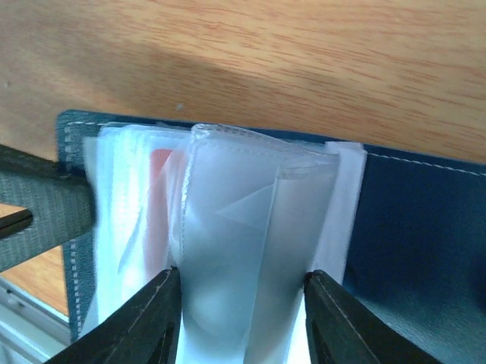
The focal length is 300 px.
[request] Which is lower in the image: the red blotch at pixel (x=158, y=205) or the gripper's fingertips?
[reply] The gripper's fingertips.
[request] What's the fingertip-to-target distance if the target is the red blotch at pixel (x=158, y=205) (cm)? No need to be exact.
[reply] Around 4 cm.
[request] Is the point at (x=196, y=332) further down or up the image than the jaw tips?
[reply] Down.
